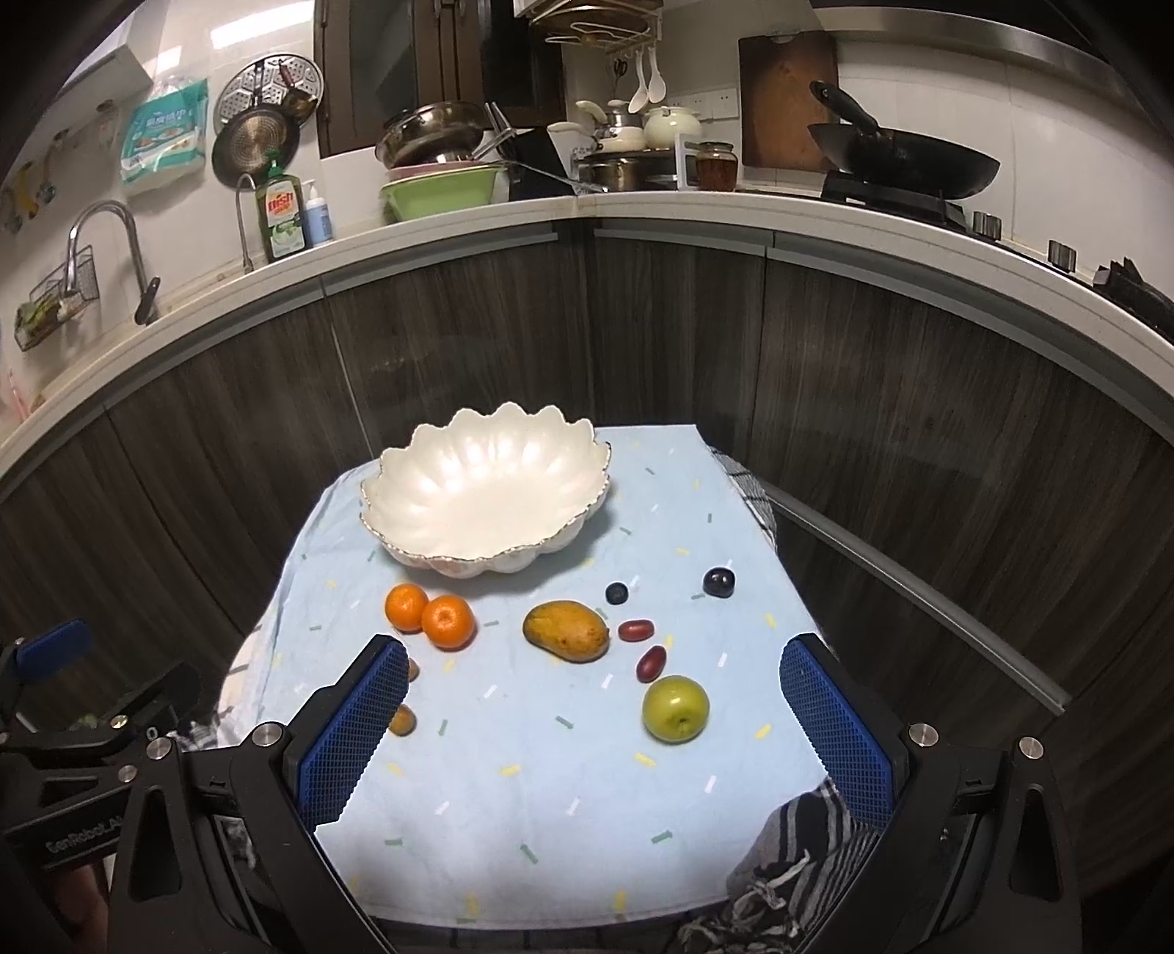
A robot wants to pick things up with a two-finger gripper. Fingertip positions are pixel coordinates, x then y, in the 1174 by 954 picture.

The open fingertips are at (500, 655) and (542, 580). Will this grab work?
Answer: No

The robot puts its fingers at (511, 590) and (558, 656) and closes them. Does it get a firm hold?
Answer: No

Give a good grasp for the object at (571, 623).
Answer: [[555, 674], [575, 597]]

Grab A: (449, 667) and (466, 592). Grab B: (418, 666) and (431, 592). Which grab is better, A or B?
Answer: A

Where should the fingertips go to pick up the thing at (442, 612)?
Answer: [[418, 644], [484, 612]]

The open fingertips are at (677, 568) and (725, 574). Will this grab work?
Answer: No

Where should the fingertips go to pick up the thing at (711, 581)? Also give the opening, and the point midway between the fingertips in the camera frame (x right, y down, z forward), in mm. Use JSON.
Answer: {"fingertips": [[696, 584], [740, 589]], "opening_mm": 41, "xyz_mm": [116, 75, 405]}

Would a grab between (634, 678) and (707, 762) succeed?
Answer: Yes

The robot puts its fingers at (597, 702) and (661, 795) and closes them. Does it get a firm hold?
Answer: No

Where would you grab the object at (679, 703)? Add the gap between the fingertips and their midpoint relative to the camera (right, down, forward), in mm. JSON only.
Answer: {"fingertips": [[628, 707], [719, 722]], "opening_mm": 69, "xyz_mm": [60, 155, 305]}

